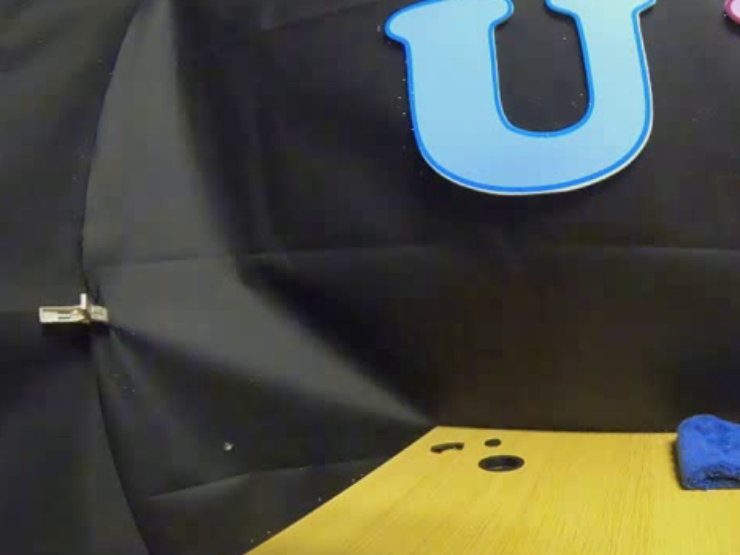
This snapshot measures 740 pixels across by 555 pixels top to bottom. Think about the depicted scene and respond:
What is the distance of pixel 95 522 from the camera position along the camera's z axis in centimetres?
52.3

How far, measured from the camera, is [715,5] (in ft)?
1.368

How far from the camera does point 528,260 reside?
57.4cm

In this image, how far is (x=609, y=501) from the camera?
0.406 m

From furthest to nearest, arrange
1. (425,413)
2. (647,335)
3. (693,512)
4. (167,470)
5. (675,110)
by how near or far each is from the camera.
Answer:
(425,413) > (167,470) > (647,335) > (675,110) > (693,512)

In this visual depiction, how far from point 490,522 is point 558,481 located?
131 millimetres

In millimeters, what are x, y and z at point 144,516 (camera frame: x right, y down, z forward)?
(-333, 351, 577)

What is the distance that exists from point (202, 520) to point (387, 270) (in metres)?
0.493

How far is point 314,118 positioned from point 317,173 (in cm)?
8.9

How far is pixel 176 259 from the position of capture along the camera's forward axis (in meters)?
0.689

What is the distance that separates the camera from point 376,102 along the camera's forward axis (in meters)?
0.620

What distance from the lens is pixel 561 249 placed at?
1.813 feet

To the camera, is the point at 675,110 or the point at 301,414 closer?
the point at 675,110

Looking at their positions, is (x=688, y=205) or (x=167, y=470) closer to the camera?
(x=688, y=205)

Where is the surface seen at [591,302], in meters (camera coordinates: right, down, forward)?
(0.260, 0.029, 0.549)

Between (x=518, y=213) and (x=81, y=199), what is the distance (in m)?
0.571

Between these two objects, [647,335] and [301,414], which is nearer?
[647,335]

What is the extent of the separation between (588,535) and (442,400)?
367mm

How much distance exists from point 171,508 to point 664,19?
3.167ft

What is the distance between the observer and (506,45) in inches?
21.39

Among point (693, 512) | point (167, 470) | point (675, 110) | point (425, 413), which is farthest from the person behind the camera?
point (425, 413)

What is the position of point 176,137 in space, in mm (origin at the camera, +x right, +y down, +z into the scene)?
(-299, -244, 700)

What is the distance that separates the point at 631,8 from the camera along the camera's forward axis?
467 mm
